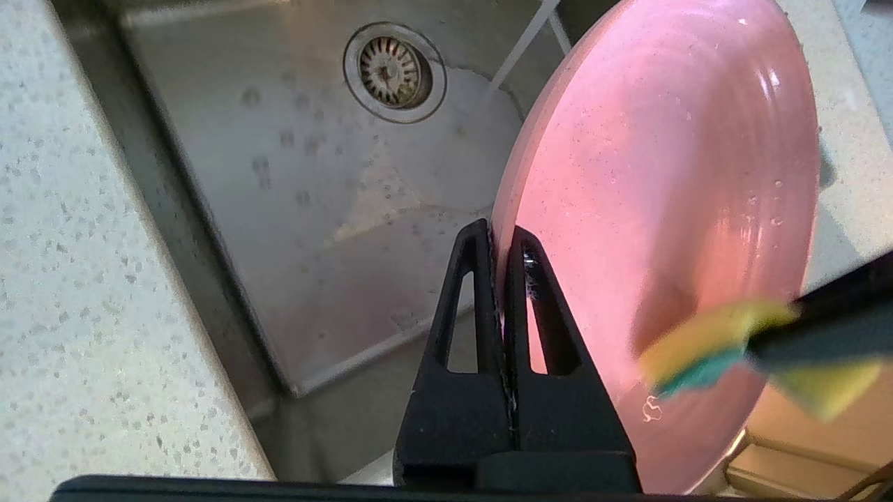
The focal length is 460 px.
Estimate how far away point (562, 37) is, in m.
0.559
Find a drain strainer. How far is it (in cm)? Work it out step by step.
Pixel: (395, 72)
Edges: (345, 49), (443, 96)
Size in the image = sqrt((443 - 345)^2 + (96 - 49)^2) = 109 px
Physical size: about 10.9 cm
Depth = focal length * physical size / size in the image = 460 * 10.9 / 109 = 46.0 cm
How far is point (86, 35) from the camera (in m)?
0.352
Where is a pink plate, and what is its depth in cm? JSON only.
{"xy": [658, 187], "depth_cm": 17.8}
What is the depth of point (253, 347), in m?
0.377
